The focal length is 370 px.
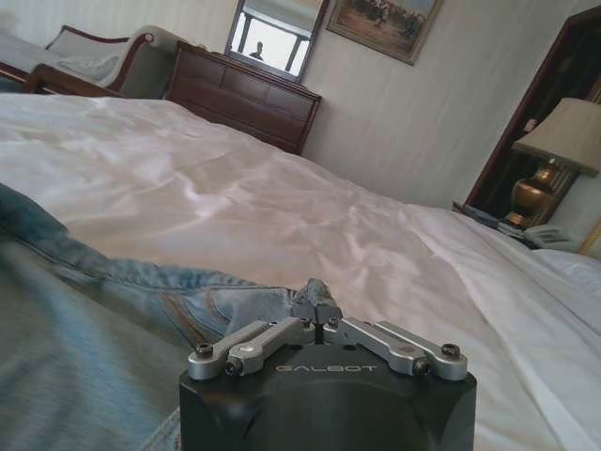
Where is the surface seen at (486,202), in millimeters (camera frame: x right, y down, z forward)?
(1680, -225, 3216)

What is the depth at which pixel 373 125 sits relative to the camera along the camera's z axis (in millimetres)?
3250

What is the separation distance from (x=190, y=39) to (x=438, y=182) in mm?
2528

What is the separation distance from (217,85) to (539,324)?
2.738 meters

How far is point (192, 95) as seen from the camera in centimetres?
283.8

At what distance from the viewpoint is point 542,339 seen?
52.8 centimetres

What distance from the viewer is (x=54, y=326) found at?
10.92 inches

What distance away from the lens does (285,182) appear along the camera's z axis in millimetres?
1000

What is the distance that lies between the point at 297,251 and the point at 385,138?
291.9cm

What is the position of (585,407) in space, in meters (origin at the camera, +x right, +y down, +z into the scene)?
(0.322, 0.200, 0.406)

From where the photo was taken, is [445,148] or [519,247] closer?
[519,247]

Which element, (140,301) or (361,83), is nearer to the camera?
(140,301)

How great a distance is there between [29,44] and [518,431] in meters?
4.074

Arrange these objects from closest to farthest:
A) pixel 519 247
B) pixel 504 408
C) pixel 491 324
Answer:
pixel 504 408 → pixel 491 324 → pixel 519 247

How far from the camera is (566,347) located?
0.513 metres

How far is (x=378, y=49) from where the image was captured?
3.048 metres

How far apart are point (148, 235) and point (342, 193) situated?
0.813 meters

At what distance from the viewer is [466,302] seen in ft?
2.091

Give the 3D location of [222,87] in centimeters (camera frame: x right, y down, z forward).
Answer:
(-56.5, -107.3, 280.5)

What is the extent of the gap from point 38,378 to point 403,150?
335.2 centimetres

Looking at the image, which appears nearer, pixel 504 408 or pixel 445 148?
pixel 504 408

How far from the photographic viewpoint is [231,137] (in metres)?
1.236

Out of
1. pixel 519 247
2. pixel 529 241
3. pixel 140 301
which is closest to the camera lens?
pixel 140 301
